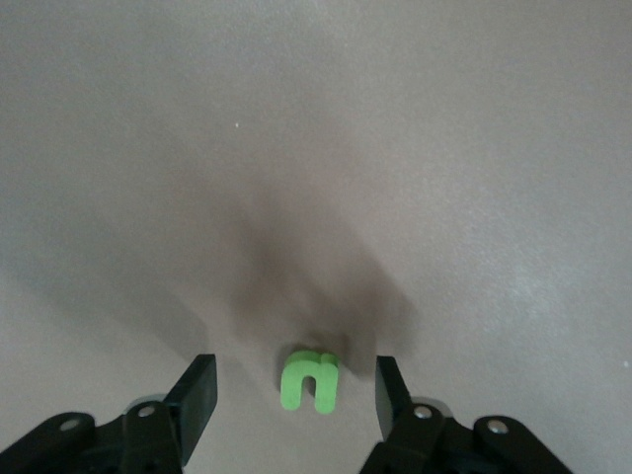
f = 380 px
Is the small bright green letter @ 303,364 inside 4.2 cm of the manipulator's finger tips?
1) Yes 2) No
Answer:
1
